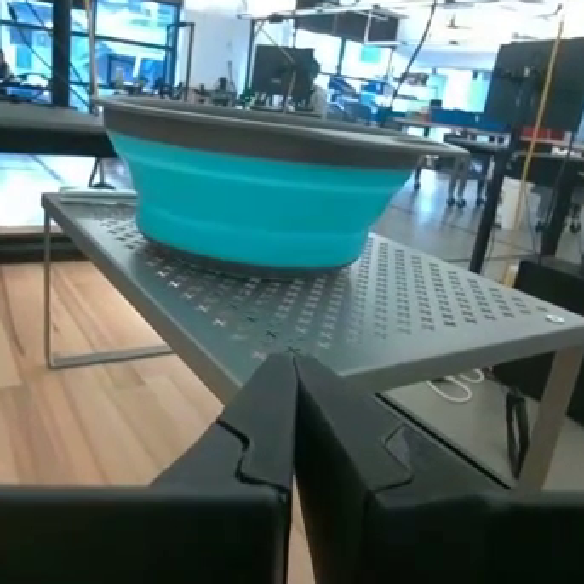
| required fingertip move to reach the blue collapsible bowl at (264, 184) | left: 0.1 in, then up: 0.3 in, then forward: 6.2 in |
